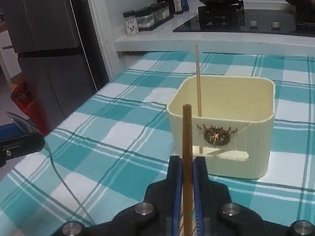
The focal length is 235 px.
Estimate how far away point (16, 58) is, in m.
2.030
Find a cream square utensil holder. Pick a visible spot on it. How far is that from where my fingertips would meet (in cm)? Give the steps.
Where the fingertips would meet: pixel (187, 165), depth ≈ 12.9 cm
Cream square utensil holder: pixel (224, 123), depth ≈ 31.6 cm
Forward = object depth − fingertip depth = 31.6 − 12.9 = 18.7 cm
Right of the fingertips ≈ 5.2 cm
Down from the fingertips ≈ -0.6 cm
Straight-line distance = √(forward² + right² + down²) = √(18.7² + 5.2² + (-0.6)²) = 19.4 cm
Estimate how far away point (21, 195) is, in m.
0.376
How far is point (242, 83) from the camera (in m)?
0.412
